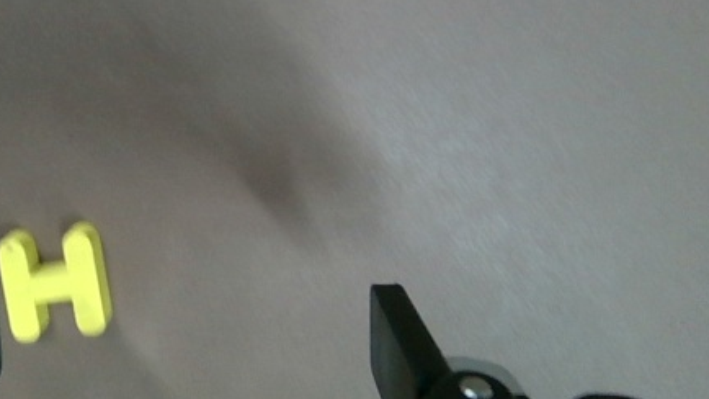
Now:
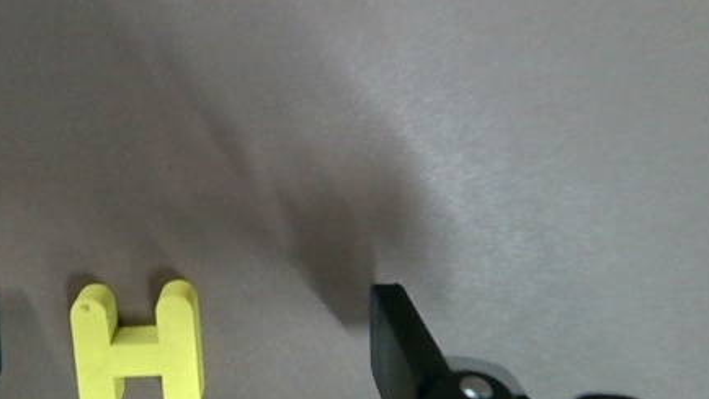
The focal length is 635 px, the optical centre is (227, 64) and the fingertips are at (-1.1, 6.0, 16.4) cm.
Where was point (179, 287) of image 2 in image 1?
[81, 230]
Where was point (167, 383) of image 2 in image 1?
[77, 306]
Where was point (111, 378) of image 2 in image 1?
[33, 303]
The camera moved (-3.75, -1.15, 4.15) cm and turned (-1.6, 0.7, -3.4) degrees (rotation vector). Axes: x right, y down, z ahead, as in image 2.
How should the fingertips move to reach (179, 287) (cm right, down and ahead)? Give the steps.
Same point in image 1: (81, 230)
Lens distortion: small
Corrected for the turn = (81, 230) rotated by (1.6, -0.7, 3.4) degrees = (65, 203)
Disparity in x = 65 - 179 = -114 px
Pixels from centre = 65 - 227 = -162 px
Depth = (focal length * move right - pixels from centre * move ahead) / disparity = (635 * (-3.75) - (-162) * 4.15) / (-114) = (-2381.25 - (-672.3)) / (-114) = -1708.95 / (-114) = 15.0 cm
Right of the camera = (x - centre x) * depth / focal length = (179 - 227) * 15.0 / 635 = -1.1 cm
Down from the camera = (y - centre y) * depth / focal length = (287 - 64) * 15.0 / 635 = 5.3 cm
From the fingertips = (right, down, depth) - fingertips = (-1.1, 5.3, 15.0) - (-1.1, 6.0, 16.4) = (0.0, -0.7, -1.4) cm
If I closed now, would that point be between the fingertips? yes
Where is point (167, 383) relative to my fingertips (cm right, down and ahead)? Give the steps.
Same point in image 1: (77, 306)
Lens distortion: small
Corrected for the turn = (77, 306) rotated by (1.6, -0.7, 3.4) degrees = (57, 277)
Disparity in x = 57 - 167 = -110 px
Pixels from centre = 57 - 227 = -170 px
Depth = (focal length * move right - pixels from centre * move ahead) / disparity = (635 * (-3.75) - (-170) * 4.15) / (-110) = (-2381.25 - (-705.5)) / (-110) = -1675.75 / (-110) = 15.2 cm
Right of the camera = (x - centre x) * depth / focal length = (167 - 227) * 15.2 / 635 = -1.4 cm
Down from the camera = (y - centre y) * depth / focal length = (383 - 64) * 15.2 / 635 = 7.6 cm
From the fingertips = (right, down, depth) - fingertips = (-1.4, 7.6, 15.2) - (-1.1, 6.0, 16.4) = (-0.3, 1.6, -1.2) cm
If I closed now, would that point be between the fingertips? maybe
